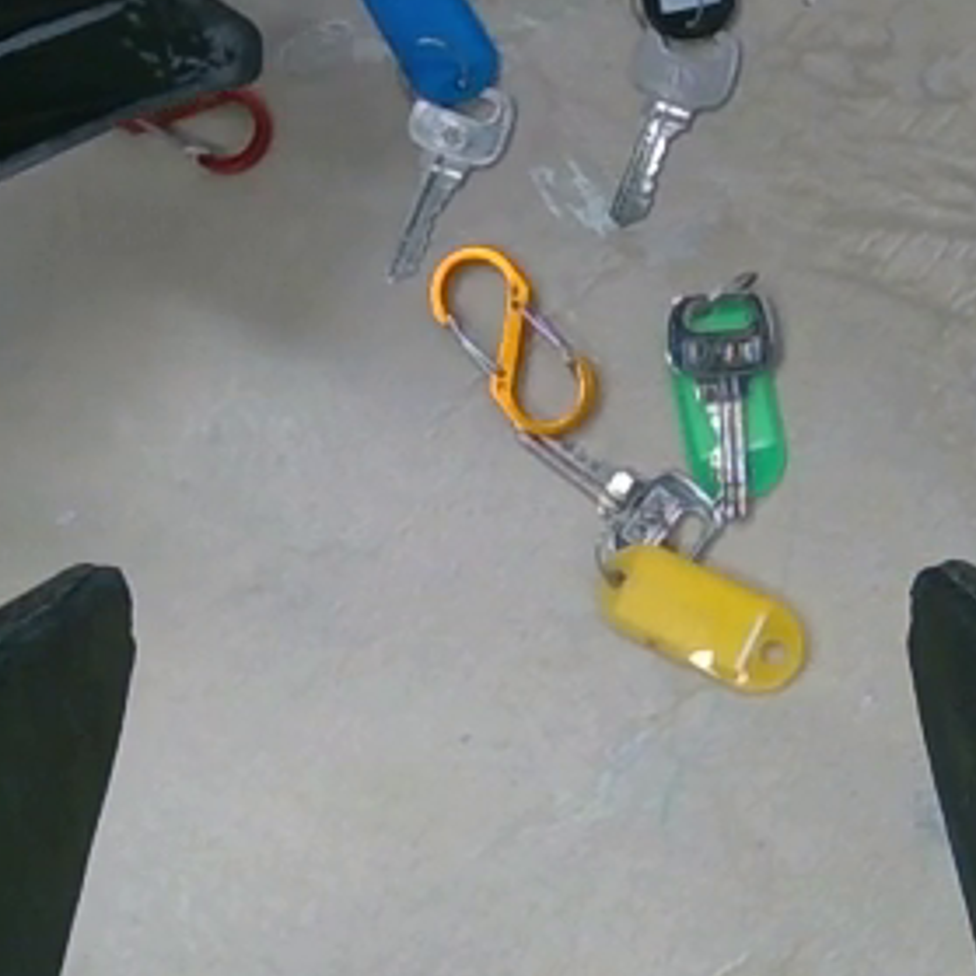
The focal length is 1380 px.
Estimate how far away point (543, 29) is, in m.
0.339
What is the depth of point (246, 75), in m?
0.288
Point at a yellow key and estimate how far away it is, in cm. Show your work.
Pixel: (669, 603)
Edges: (609, 575), (802, 666)
Size in pixels = sqrt((802 - 609)**2 + (666 - 575)**2) = 213 px
True size ~ 4.8 cm
Depth = focal length * true size / size in pixels = 1380 * 4.8 / 213 = 31.1 cm
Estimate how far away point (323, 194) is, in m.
0.344
